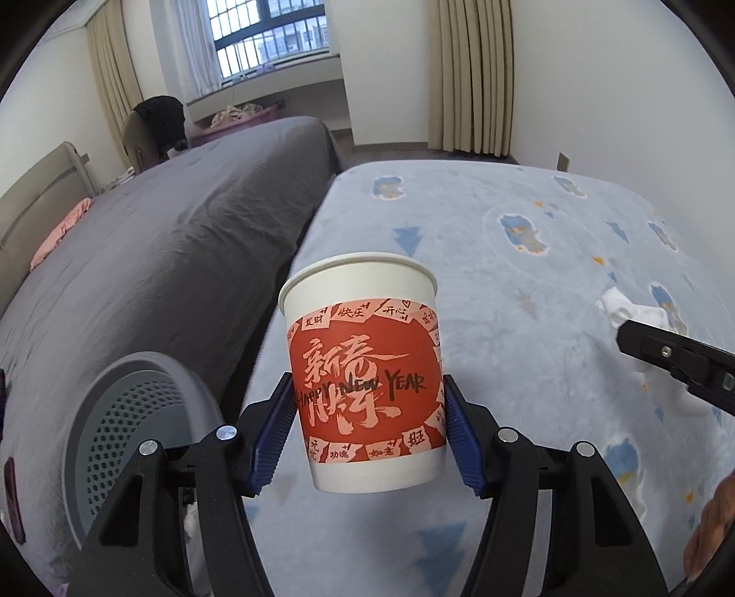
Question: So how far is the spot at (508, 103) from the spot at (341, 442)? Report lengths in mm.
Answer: approx. 1919 mm

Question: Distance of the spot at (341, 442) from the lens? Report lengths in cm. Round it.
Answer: approx. 8 cm

